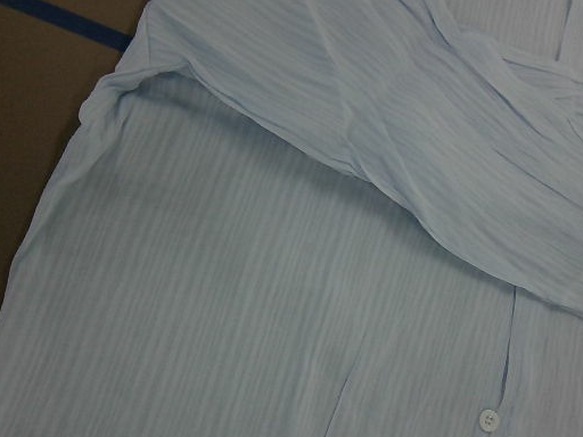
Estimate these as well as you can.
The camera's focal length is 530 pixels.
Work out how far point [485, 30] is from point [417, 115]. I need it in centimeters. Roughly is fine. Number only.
8

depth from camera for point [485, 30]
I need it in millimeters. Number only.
345

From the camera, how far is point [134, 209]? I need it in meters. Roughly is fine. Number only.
0.27

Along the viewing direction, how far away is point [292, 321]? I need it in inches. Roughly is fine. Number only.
11

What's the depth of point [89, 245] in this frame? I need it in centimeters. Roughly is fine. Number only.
26

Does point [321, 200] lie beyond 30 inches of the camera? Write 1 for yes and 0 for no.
0

